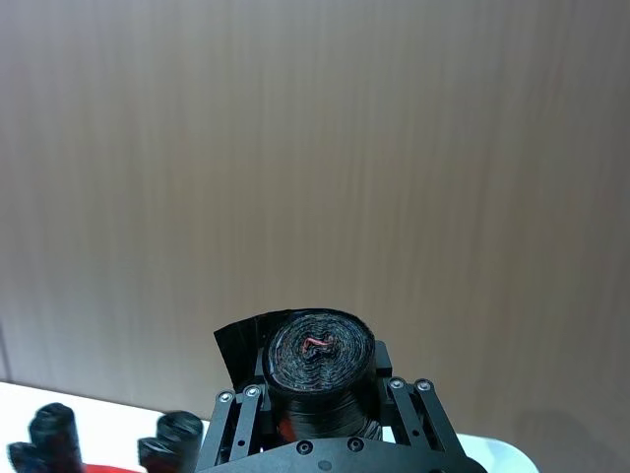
Is the surface at <281, 332> in front of the surface at <334, 203>, as seen from the camera? Yes or no?
yes
How far into the scene is the surface at <509, 238>, counting from the camera, in millimetres?
406 mm
the depth at the surface at <177, 312>, in millimetres?
523 mm
